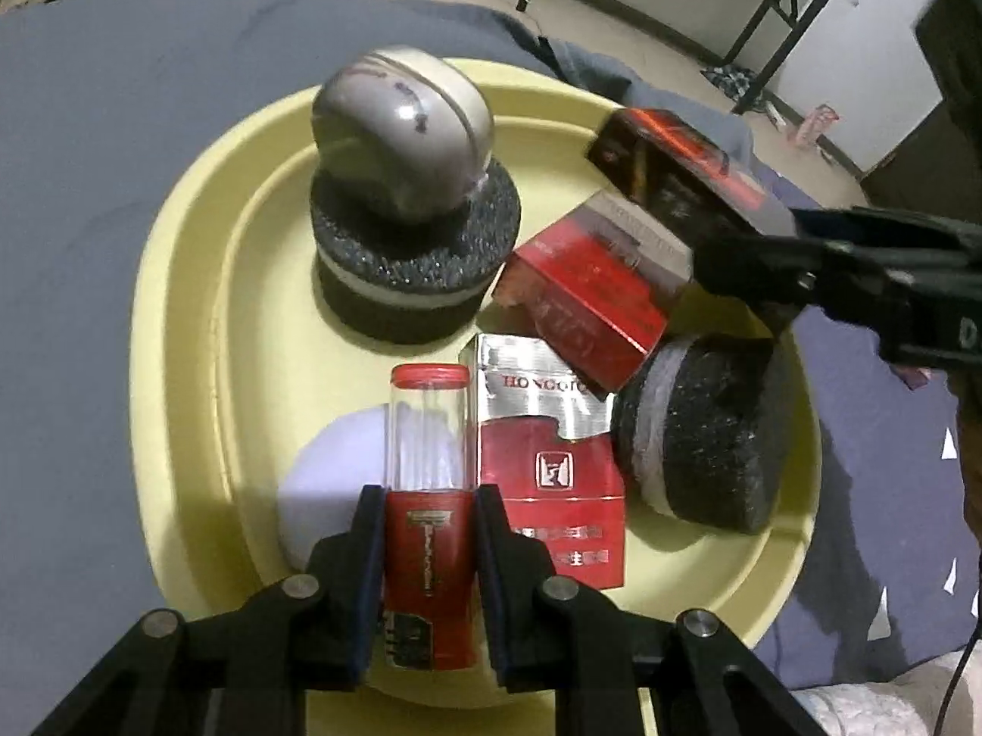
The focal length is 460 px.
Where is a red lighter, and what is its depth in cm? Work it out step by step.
Position in the image: (428, 506)
Endpoints: (385, 517), (472, 516)
Size in pixels = sqrt((472 - 385)^2 + (517 - 516)^2) = 87 px
Actual size ≈ 2.1 cm
Distance from the camera = focal length * actual size / size in pixels = 460 * 2.1 / 87 = 11.1 cm
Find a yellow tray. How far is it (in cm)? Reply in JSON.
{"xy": [226, 442], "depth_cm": 12.3}
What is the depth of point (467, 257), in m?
0.132
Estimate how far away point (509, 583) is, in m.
0.081
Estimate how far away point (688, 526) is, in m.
0.159
